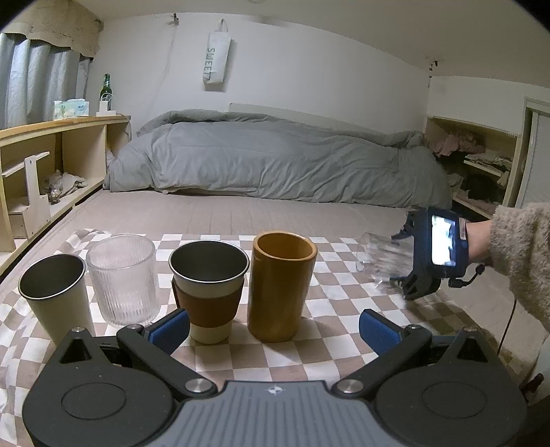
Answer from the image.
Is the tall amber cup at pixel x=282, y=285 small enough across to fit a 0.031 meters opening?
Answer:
No.
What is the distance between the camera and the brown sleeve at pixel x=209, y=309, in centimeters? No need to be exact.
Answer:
25 centimeters.
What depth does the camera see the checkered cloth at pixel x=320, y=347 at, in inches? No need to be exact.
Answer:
12 inches.
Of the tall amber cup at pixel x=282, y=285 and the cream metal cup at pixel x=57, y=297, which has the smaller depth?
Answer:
The cream metal cup.
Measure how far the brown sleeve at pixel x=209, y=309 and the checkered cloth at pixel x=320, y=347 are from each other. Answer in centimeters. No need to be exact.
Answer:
15 centimeters.
